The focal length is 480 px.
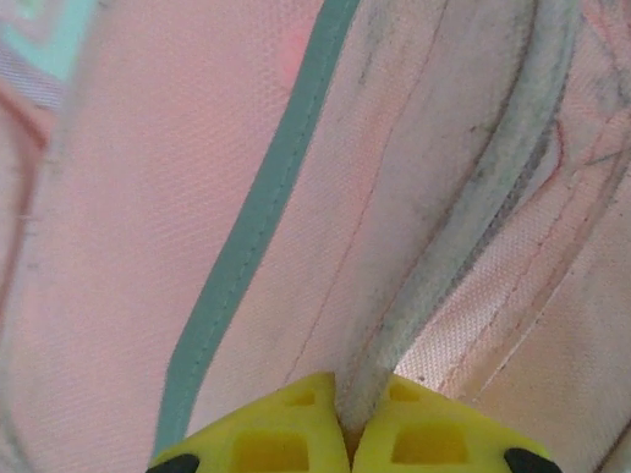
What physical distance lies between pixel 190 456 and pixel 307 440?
16 mm

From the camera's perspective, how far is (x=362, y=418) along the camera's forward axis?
0.074 meters

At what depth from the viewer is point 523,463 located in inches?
2.36

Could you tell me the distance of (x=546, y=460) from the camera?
0.199 feet

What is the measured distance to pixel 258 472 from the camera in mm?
74

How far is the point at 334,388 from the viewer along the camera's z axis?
3.29 inches

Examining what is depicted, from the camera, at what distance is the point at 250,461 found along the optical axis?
0.233 ft

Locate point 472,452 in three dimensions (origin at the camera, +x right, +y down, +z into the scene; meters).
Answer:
(0.021, 0.029, 0.064)

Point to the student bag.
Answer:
(173, 174)

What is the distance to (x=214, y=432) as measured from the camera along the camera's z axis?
7.2cm

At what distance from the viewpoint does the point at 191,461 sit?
64 mm

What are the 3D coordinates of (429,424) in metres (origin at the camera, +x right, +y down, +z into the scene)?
(0.017, 0.028, 0.072)
